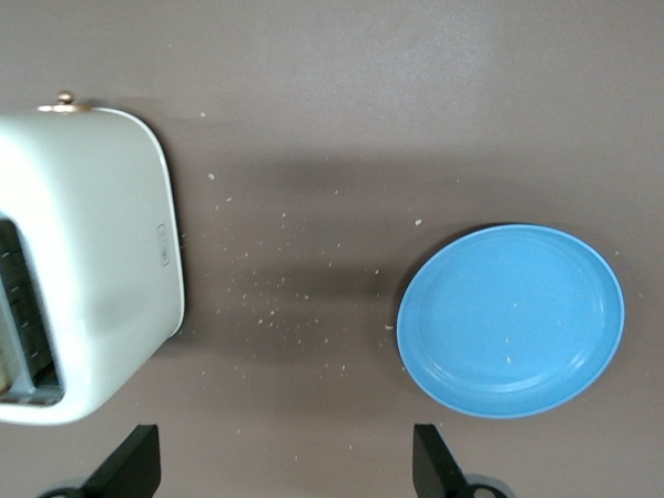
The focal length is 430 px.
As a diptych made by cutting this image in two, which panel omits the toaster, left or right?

right

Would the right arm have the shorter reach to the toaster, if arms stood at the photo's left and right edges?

no

